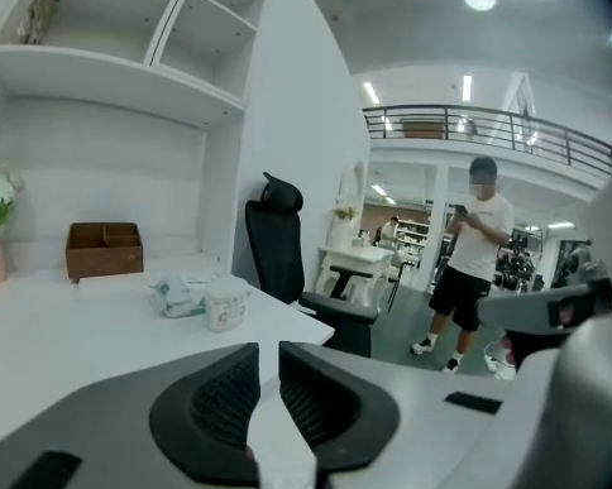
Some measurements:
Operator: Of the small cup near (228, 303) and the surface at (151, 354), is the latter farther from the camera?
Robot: No.
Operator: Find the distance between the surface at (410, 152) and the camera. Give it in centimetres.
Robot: 346.3 cm.
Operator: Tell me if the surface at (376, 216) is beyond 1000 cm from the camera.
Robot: No.
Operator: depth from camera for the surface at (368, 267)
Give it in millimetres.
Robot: 1347 mm.
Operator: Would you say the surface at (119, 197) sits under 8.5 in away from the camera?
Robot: No.
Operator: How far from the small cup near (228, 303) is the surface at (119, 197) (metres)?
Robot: 0.506 m.
